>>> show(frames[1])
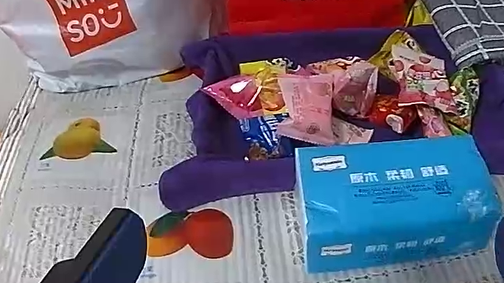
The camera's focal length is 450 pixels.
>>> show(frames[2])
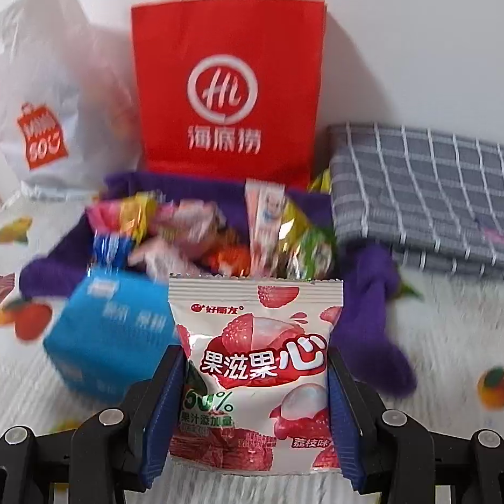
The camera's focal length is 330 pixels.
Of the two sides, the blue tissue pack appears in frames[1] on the right.
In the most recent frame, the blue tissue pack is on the left.
